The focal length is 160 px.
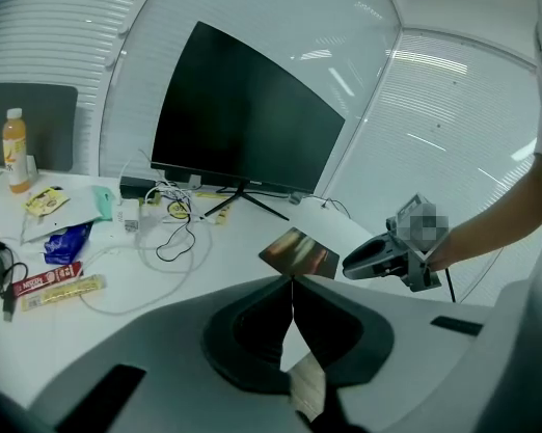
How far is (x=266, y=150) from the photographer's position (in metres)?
0.46

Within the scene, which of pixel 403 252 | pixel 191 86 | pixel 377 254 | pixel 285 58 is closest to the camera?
pixel 403 252

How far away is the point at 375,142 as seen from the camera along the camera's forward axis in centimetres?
82.9

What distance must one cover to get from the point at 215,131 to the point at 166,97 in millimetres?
142

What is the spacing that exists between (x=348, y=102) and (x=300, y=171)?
61.8 cm

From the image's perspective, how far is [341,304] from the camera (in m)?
0.07

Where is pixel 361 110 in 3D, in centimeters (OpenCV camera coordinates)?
(60.6, -71.9, 81.2)

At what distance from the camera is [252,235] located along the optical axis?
0.46m

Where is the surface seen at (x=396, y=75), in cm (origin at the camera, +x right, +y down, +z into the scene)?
(84.5, -97.6, 62.0)

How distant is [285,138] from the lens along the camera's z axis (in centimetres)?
46.8

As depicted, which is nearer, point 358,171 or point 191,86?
point 191,86

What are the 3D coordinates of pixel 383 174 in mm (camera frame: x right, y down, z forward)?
(708, -253, 815)

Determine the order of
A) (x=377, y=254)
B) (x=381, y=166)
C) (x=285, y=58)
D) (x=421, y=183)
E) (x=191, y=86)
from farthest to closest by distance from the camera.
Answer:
(x=381, y=166) → (x=421, y=183) → (x=285, y=58) → (x=191, y=86) → (x=377, y=254)

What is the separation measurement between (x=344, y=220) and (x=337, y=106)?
680mm

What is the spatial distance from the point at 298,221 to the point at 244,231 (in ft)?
0.88

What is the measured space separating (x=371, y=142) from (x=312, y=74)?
2.038 feet

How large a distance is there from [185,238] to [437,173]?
1167 millimetres

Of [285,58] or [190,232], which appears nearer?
[190,232]

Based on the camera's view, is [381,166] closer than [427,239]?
No

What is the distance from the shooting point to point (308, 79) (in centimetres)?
52.6

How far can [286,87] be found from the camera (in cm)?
36.4

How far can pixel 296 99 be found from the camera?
0.40m

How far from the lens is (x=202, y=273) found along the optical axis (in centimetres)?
29.2
